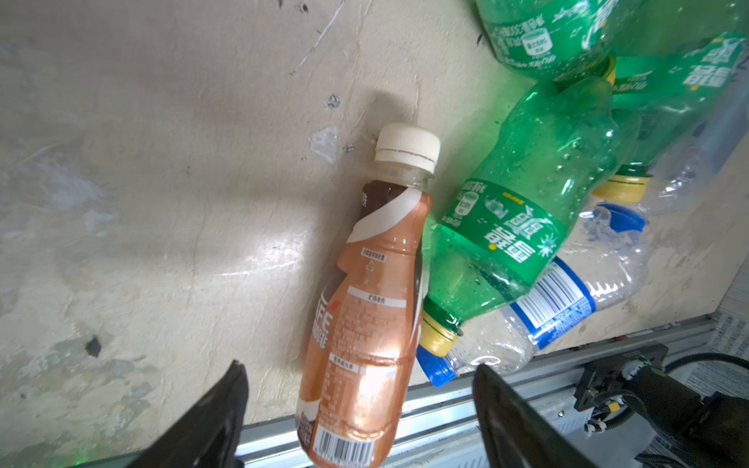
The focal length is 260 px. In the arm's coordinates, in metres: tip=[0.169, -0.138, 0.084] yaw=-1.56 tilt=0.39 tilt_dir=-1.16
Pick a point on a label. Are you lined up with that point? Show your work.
Label: at (492, 215)
Going straight down, the gripper lands at: (330, 314)
Gap right in the picture ≈ 0.084 m
Gap up in the picture ≈ 0.041 m
Picture right, in the arm's axes = (cos(yaw), sin(yaw)) = (cos(-1.56), sin(-1.56)) = (0.011, -1.000)
Picture up, in the arm's axes = (-sin(yaw), cos(yaw)) = (1.000, 0.011)
Move = gap right · picture right + gap up · picture up = 0.084 · (0.011, -1.000) + 0.041 · (1.000, 0.011) = (0.042, -0.084) m
Goal = tip + move = (0.169, -0.138) + (0.042, -0.084) = (0.211, -0.222) m
Length of the move = √(0.042² + (-0.084)²) = 0.094 m
Lined up (within 0.02 m)? 0.094 ≥ 0.02, so no
